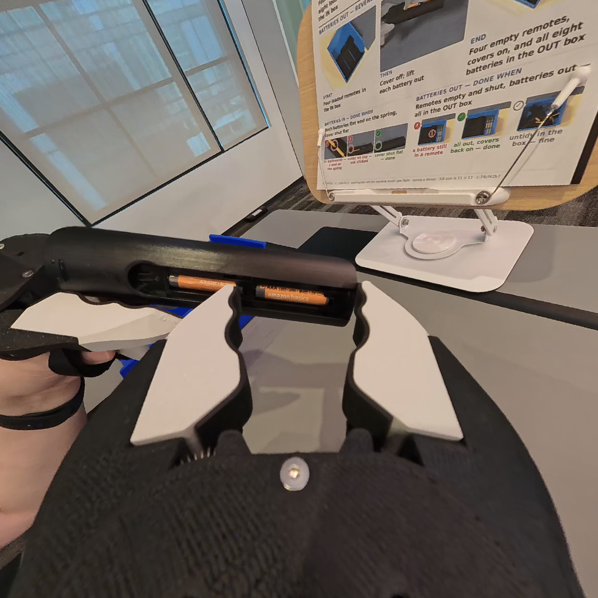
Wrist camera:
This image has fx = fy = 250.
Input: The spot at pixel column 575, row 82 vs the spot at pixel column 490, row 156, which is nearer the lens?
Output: spot at pixel column 575, row 82
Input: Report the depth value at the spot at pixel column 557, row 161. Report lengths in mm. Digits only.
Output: 201
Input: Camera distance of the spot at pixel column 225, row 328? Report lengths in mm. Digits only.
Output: 96
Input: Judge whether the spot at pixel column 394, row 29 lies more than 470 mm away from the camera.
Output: No.
